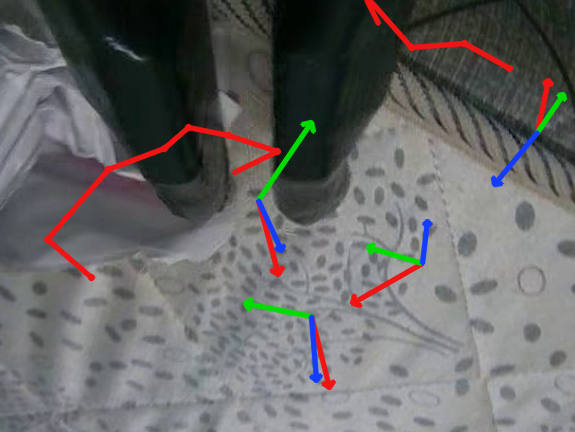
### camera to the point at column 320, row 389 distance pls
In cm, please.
From where the picture was taken, the point at column 320, row 389 is about 18 centimetres away.

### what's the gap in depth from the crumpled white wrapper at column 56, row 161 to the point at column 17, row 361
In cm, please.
The distance from the camera to the point at column 17, row 361 minus the distance to the crumpled white wrapper at column 56, row 161 comes out to 8 centimetres.

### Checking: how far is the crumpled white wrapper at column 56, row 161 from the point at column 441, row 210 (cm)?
The 3D distance between the crumpled white wrapper at column 56, row 161 and the point at column 441, row 210 comes to 10 centimetres.

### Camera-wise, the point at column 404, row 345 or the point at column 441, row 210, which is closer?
Between the point at column 404, row 345 and the point at column 441, row 210, the one that comes first in depth is the point at column 441, row 210.

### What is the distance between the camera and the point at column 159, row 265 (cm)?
The estimated depth of the point at column 159, row 265 from the camera is 15 centimetres.

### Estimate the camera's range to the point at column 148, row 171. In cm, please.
From the lens, the point at column 148, row 171 is about 7 centimetres away.

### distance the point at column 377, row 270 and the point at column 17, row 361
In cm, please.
The Euclidean distance from the point at column 377, row 270 to the point at column 17, row 361 measures 16 centimetres.

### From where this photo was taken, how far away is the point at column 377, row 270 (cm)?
The point at column 377, row 270 appears at a camera distance of 14 centimetres.

